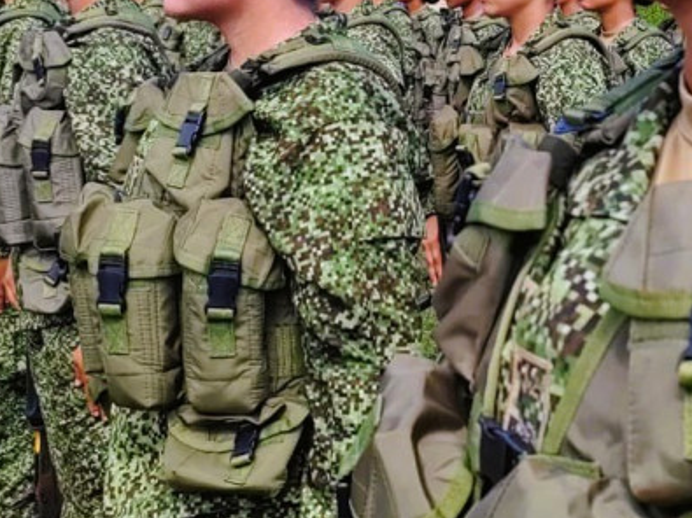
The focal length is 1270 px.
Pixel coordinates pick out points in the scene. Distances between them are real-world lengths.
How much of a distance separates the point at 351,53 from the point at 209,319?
24.0 inches

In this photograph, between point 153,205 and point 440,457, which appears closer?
point 440,457

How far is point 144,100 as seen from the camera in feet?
10.3

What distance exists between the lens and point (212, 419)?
2.59 meters

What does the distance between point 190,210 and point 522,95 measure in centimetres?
468

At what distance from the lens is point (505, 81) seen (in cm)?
718

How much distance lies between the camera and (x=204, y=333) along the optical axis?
2540 mm

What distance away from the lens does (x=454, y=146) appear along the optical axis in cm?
897

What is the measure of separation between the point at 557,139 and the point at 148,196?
54.6 inches

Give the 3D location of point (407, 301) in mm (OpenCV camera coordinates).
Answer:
(118, 81, 2447)

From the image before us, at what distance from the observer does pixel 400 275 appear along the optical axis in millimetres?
2448

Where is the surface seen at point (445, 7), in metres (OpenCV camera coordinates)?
(1.22, -3.07, 15.36)

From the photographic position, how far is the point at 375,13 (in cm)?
1112

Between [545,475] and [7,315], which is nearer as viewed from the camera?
[545,475]

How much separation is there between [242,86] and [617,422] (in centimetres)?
149

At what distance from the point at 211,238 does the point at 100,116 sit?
1.64 meters

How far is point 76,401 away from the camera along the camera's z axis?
3997mm

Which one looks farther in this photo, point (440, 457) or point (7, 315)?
point (7, 315)

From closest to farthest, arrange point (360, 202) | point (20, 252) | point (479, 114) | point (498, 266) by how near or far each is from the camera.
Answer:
point (498, 266) → point (360, 202) → point (20, 252) → point (479, 114)

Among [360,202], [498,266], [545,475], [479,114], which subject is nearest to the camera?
[545,475]

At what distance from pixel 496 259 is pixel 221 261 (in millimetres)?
1049

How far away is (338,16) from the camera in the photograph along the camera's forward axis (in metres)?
3.79

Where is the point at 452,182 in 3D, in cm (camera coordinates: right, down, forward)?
(76, -54, 902)
